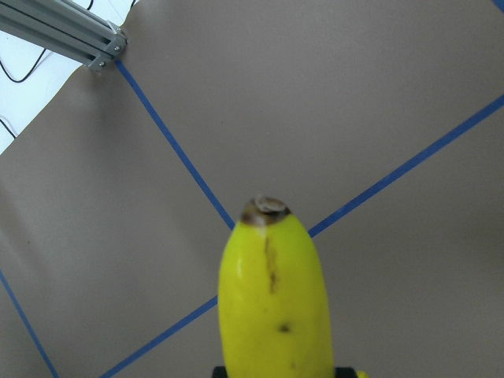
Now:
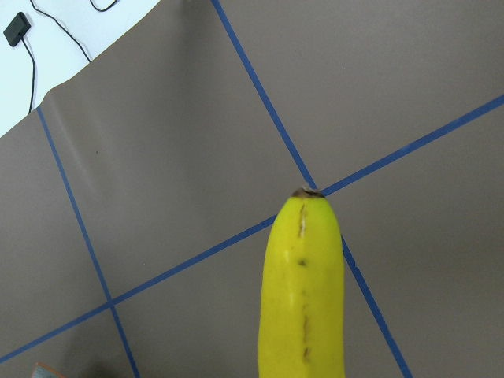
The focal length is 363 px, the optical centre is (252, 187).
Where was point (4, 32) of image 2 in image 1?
out of view
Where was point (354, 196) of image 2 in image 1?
hidden
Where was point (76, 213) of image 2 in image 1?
[17, 310]
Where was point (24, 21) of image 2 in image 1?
out of view
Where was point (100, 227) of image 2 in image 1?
[44, 322]
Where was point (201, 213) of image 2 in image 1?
[145, 297]
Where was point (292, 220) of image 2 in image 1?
moved
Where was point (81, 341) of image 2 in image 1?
out of view
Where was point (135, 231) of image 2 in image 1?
[81, 323]
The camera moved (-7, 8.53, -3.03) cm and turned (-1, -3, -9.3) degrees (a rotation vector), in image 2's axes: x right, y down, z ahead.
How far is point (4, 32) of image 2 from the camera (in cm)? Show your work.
In image 1: out of view, so can't triangulate
Depth ≈ 90.8 cm
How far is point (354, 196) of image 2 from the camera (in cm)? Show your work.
In image 1: hidden, so can't triangulate
Depth ≈ 48.4 cm
